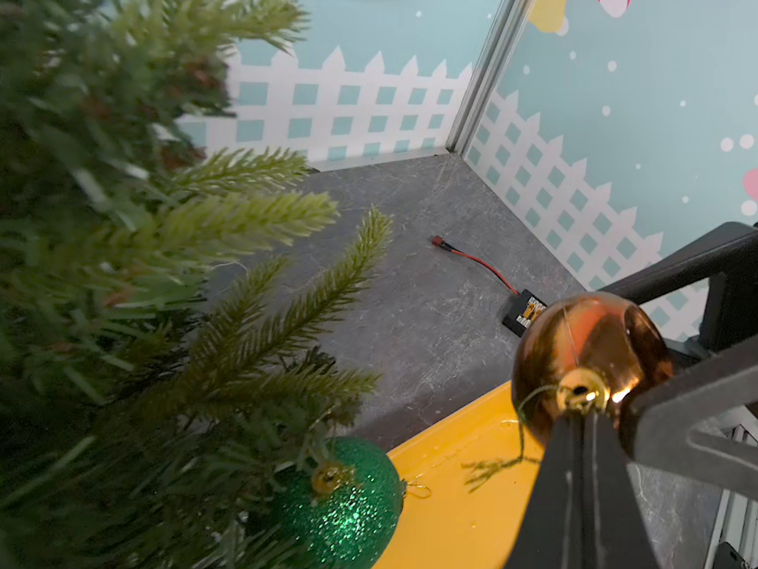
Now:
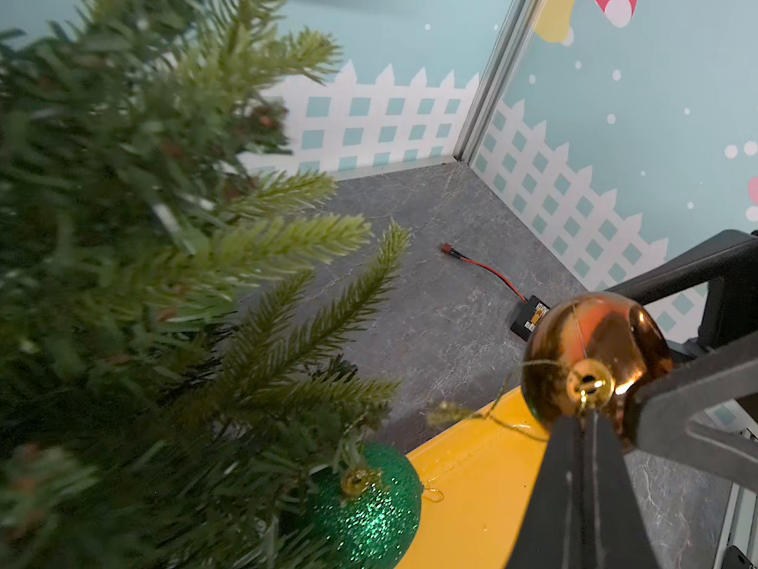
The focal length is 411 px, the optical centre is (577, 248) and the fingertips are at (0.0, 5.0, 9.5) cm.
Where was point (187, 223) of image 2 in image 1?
[122, 195]
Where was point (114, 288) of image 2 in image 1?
[45, 268]
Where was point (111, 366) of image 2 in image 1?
[51, 355]
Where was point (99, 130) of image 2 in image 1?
[4, 82]
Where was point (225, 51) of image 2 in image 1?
[173, 10]
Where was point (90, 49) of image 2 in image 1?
out of view
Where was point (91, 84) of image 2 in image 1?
[6, 34]
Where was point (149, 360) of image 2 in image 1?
[96, 348]
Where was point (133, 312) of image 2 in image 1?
[69, 295]
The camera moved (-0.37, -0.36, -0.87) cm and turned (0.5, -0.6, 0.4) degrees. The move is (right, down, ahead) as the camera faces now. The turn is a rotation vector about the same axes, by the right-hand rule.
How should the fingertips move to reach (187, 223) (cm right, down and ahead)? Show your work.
Match in image 1: (122, 195)
Lens distortion: small
Corrected for the turn = (122, 195) rotated by (-0.5, 0.6, -0.4) degrees = (132, 202)
Parallax in x = 132 − 187 = -55 px
Pixels from centre = 132 − 577 = -445 px
Depth = (focal length × move right − pixels from centre × move ahead) / parallax = (411 × (-0.37) − (-445) × (-0.87)) / (-55) = (-152.07 − 387.15) / (-55) = -539.22 / (-55) = 9.8 cm
Right of the camera = (x − centre x) × depth / focal length = (187 − 577) × 9.8 / 411 = -9.3 cm
Down from the camera = (y − centre y) × depth / focal length = (223 − 248) × 9.8 / 411 = -0.6 cm
Offset = (right, down, depth) − fingertips = (-9.3, -0.6, 9.8) − (0.0, 5.0, 9.5) = (-9.3, -5.6, 0.3) cm
Between the fingers? no
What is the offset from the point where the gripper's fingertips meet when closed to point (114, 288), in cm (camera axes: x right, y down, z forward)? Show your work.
Match in image 1: (45, 268)
Lens distortion: small
Corrected for the turn = (45, 268) rotated by (-0.5, 0.6, -0.4) degrees = (56, 275)
Parallax in x = 56 − 114 = -58 px
Pixels from centre = 56 − 577 = -521 px
Depth = (focal length × move right − pixels from centre × move ahead) / parallax = (411 × (-0.37) − (-521) × (-0.87)) / (-58) = (-152.07 − 453.27) / (-58) = -605.34 / (-58) = 10.4 cm
Right of the camera = (x − centre x) × depth / focal length = (114 − 577) × 10.4 / 411 = -11.7 cm
Down from the camera = (y − centre y) × depth / focal length = (288 − 248) × 10.4 / 411 = 1.0 cm
Offset = (right, down, depth) − fingertips = (-11.7, 1.0, 10.4) − (0.0, 5.0, 9.5) = (-11.7, -4.0, 0.9) cm
Between the fingers? no
